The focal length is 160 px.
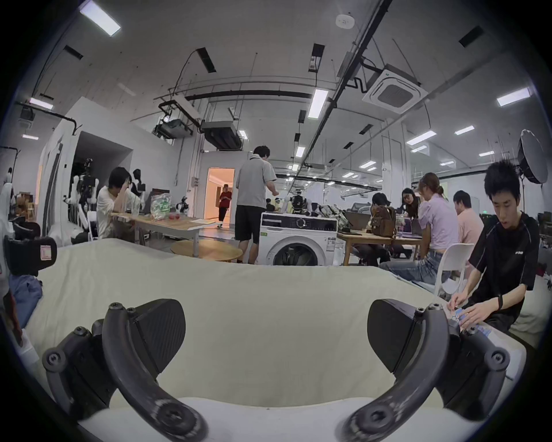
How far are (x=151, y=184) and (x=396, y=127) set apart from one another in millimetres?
9506

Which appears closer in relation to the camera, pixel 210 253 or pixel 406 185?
pixel 210 253

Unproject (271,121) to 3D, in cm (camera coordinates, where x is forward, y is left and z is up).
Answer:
(656.4, 18.7, 454.6)

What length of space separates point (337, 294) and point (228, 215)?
5.963 metres

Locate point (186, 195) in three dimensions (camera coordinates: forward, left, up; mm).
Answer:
(5392, 3286, 955)

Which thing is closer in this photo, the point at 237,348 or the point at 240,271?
the point at 237,348

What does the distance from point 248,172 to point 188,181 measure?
462.4 cm

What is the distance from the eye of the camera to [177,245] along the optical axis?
155.4 centimetres

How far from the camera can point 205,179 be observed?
5970 mm

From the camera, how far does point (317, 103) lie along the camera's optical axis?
10.023ft

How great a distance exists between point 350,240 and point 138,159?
561.6 cm

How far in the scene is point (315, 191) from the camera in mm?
7554

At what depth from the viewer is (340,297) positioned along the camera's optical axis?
54.3 cm

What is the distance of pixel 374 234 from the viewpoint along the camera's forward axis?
1280mm

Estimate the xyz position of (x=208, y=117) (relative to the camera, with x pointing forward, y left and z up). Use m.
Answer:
(5.222, 2.621, 4.050)

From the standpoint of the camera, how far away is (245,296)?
0.520 m

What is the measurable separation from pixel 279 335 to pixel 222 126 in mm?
5531

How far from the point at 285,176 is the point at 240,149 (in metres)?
2.620

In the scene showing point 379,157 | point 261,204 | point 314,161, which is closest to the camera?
point 261,204

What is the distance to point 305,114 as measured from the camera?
602.5 cm

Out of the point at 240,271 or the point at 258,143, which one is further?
the point at 258,143

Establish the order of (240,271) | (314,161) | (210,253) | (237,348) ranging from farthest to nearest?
(314,161)
(210,253)
(240,271)
(237,348)

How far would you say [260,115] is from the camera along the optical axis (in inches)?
243.10
